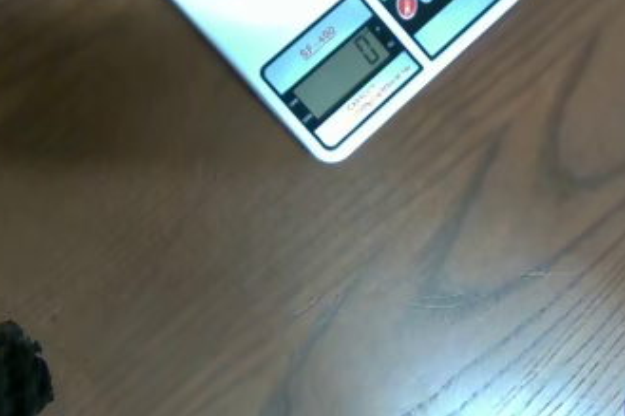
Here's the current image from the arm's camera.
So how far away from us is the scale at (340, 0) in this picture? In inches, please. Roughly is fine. About 13 inches
